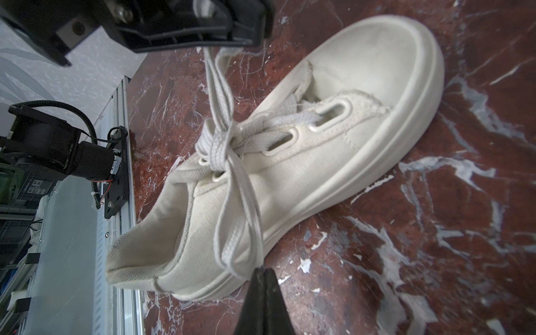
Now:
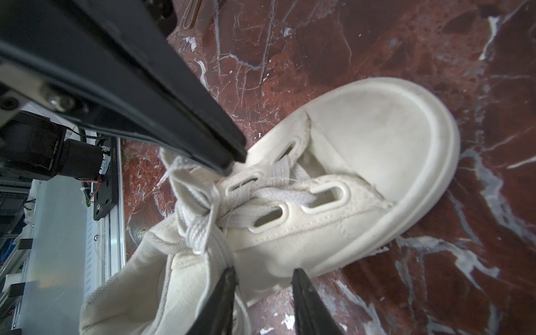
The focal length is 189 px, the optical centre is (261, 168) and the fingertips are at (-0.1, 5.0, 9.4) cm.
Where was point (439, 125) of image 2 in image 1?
[422, 36]
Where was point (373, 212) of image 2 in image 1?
[374, 119]
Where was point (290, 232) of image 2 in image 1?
[301, 149]
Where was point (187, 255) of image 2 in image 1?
[208, 183]
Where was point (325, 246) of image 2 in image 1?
[333, 159]
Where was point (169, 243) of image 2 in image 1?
[191, 170]
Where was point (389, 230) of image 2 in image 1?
[390, 135]
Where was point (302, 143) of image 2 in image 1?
[306, 81]
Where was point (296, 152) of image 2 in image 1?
[301, 89]
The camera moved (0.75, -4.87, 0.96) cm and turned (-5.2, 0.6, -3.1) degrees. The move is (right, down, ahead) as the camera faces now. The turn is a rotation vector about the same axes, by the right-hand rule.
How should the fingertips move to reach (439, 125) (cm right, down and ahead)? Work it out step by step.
Match in image 1: (422, 36)
Lens distortion: small
With the camera's turn undone = (422, 36) rotated by (5.2, -0.6, 3.1) degrees = (437, 20)
Shift in y = 20 - 125 = -105 px
Pixels from centre = 20 - 168 = -148 px
Depth = (focal length · move down - pixels from centre · move ahead) / shift = (189 · (-4.87) - (-148) · 0.96) / (-105) = (-920.43 - (-142.08)) / (-105) = -778.35 / (-105) = 7.4 cm
Right of the camera = (x - centre x) · depth / focal length = (439 - 261) · 7.4 / 189 = 7.0 cm
Down from the camera = (y - centre y) · depth / focal length = (125 - 168) · 7.4 / 189 = -1.7 cm
From the fingertips = (right, down, depth) - fingertips = (7.0, -1.7, 7.4) - (-0.1, 5.0, 9.4) = (7.1, -6.7, -2.0) cm
Between the fingers? no
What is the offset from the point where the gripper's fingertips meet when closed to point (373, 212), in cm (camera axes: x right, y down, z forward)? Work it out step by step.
Match in image 1: (374, 119)
Lens distortion: small
With the camera's turn undone = (374, 119) rotated by (5.2, -0.6, 3.1) degrees = (377, 107)
Shift in y = 107 - 212 = -105 px
Pixels from centre = 107 - 168 = -61 px
Depth = (focal length · move down - pixels from centre · move ahead) / shift = (189 · (-4.87) - (-61) · 0.96) / (-105) = (-920.43 - (-58.56)) / (-105) = -861.87 / (-105) = 8.2 cm
Right of the camera = (x - centre x) · depth / focal length = (373 - 261) · 8.2 / 189 = 4.9 cm
Down from the camera = (y - centre y) · depth / focal length = (212 - 168) · 8.2 / 189 = 1.9 cm
From the fingertips = (right, down, depth) - fingertips = (4.9, 1.9, 8.2) - (-0.1, 5.0, 9.4) = (5.0, -3.1, -1.2) cm
Between the fingers? no
